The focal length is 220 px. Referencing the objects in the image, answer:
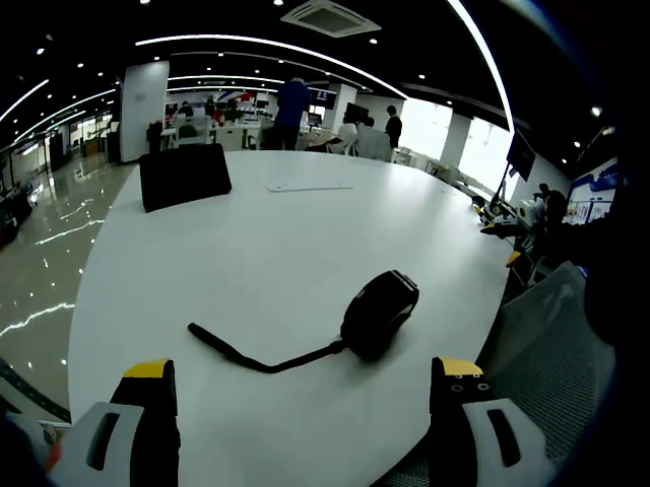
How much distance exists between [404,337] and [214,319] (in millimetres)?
237

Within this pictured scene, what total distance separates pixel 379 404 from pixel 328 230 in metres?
0.329

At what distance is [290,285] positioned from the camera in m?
0.293

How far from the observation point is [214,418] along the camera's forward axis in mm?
138

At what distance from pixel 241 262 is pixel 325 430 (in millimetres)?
250

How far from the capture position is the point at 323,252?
369 mm

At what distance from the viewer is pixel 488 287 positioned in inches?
15.07

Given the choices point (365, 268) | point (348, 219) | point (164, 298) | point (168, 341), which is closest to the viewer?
point (168, 341)

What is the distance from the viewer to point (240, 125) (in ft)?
9.119

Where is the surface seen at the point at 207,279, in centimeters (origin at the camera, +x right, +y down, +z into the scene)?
(-14.5, 3.1, 26.9)

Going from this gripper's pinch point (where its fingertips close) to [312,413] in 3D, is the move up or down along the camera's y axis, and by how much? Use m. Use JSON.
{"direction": "down", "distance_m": 0.087}

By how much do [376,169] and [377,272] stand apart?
0.939 meters

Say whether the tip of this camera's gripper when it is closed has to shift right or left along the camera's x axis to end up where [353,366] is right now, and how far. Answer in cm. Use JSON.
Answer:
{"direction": "right", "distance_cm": 4.0}

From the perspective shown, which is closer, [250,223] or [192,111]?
[250,223]

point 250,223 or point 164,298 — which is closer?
point 164,298

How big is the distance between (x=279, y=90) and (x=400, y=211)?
8.535ft

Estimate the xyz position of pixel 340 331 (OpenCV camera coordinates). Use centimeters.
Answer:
(2.9, 8.2, 22.6)

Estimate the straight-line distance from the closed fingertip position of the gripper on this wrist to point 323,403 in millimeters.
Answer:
100

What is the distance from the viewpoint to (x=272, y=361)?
200 millimetres

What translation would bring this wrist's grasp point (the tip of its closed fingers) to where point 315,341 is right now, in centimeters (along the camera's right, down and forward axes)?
(-0.2, 3.7, 11.4)

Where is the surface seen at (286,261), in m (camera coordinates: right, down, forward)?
(-0.042, 0.007, 0.333)

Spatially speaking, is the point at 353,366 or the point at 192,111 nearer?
the point at 353,366

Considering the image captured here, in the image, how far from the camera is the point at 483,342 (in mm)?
253

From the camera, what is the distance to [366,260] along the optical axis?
1.229 feet

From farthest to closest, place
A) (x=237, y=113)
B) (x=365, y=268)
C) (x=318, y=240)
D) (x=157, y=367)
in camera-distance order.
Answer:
1. (x=237, y=113)
2. (x=318, y=240)
3. (x=365, y=268)
4. (x=157, y=367)

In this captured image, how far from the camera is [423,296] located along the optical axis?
32.1cm

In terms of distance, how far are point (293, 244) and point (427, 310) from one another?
24.9 cm
